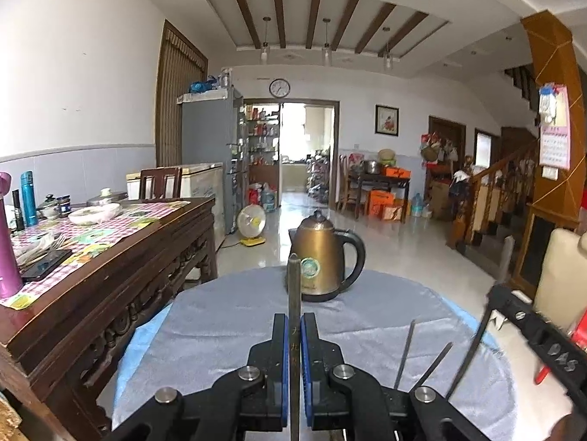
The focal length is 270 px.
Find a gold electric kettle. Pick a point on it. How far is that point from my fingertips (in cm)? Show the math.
Where the fingertips would meet: pixel (289, 322), depth ≈ 13.1 cm
Gold electric kettle: pixel (317, 241), depth ≈ 68.0 cm
Forward = object depth - fingertip depth = 68.0 - 13.1 = 54.9 cm
Right of the fingertips ≈ 7.2 cm
Down from the fingertips ≈ -6.3 cm
Distance = √(forward² + right² + down²) = √(54.9² + 7.2² + (-6.3)²) = 55.7 cm
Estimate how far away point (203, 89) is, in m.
2.56
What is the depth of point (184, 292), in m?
0.72
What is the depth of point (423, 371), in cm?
45.4
